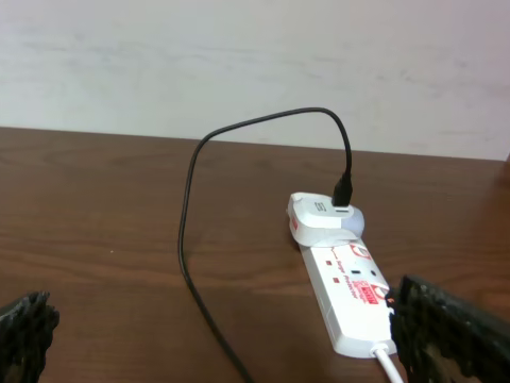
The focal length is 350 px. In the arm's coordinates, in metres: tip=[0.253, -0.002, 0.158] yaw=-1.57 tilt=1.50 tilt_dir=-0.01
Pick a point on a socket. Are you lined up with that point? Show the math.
Socket: pixel (347, 279)
Where the gripper would land, going straight down: below the picture
Offset right in the picture ≈ 0.130 m
Offset up in the picture ≈ 0.162 m
Picture right, in the arm's axes = (cos(yaw), sin(yaw)) = (cos(-1.57), sin(-1.57)) = (0.001, -1.000)
Picture up, in the arm's axes = (-sin(yaw), cos(yaw)) = (1.000, 0.001)
Move = offset right · picture right + offset up · picture up = 0.130 · (0.001, -1.000) + 0.162 · (1.000, 0.001) = (0.162, -0.130) m
Target = tip + move = (0.253, -0.002) + (0.162, -0.130) = (0.415, -0.132) m
Distance to move = √(0.162² + (-0.130)²) = 0.208 m
Lined up (within 0.02 m)? 0.208 ≥ 0.02, so no
